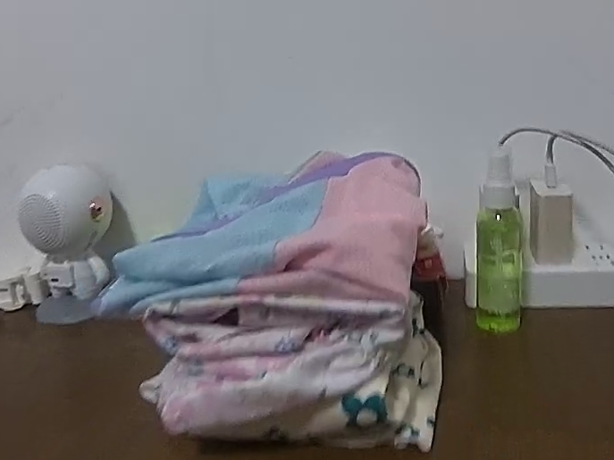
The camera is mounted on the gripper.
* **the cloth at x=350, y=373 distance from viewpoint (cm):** 32.1
